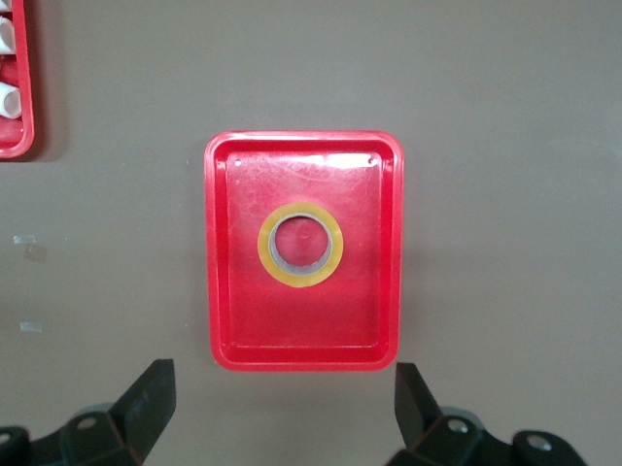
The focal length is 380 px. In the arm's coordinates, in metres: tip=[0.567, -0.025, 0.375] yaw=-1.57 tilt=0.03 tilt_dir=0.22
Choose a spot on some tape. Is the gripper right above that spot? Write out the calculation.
Tape: pixel (294, 276)
Spot straight below the gripper: (305, 253)
Gap right in the picture: about -0.013 m
Gap up in the picture: about -0.024 m
Picture right, in the arm's axes = (cos(yaw), sin(yaw)) = (cos(-1.57), sin(-1.57)) = (0.001, -1.000)
Picture up, in the arm's axes = (-sin(yaw), cos(yaw)) = (1.000, 0.001)
Move = gap right * picture right + gap up * picture up = -0.013 * (0.001, -1.000) + (-0.024) * (1.000, 0.001) = (-0.024, 0.013) m
Target = tip + move = (0.567, -0.025) + (-0.024, 0.013) = (0.543, -0.012) m
Length of the move = sqrt((-0.024)^2 + 0.013^2) = 0.027 m
Lined up (within 0.02 m)? 0.027 >= 0.02, so no
